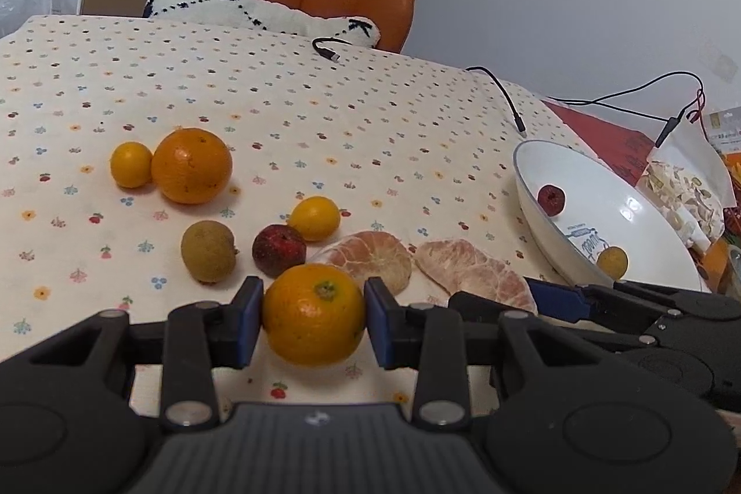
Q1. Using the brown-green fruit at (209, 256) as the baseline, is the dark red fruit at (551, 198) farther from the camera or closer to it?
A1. farther

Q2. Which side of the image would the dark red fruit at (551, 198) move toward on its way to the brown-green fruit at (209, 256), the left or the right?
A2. left

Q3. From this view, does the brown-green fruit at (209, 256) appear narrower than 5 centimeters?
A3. yes

